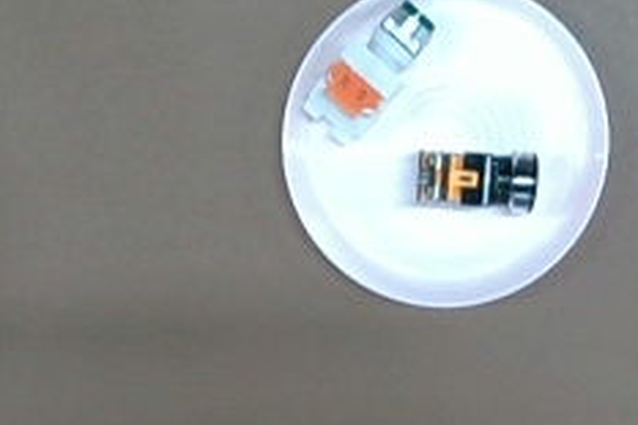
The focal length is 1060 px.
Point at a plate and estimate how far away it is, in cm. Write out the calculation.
Location: (502, 83)
Edge pixels: (283, 141), (609, 141)
Span in pixels = 609 - 283 = 326 px
Real span ≈ 18.4 cm
Depth = focal length × real span / span in pixels = 1060 × 18.4 / 326 = 59.8 cm
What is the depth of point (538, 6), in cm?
58.2
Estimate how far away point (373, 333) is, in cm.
63.4
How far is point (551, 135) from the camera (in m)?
0.60
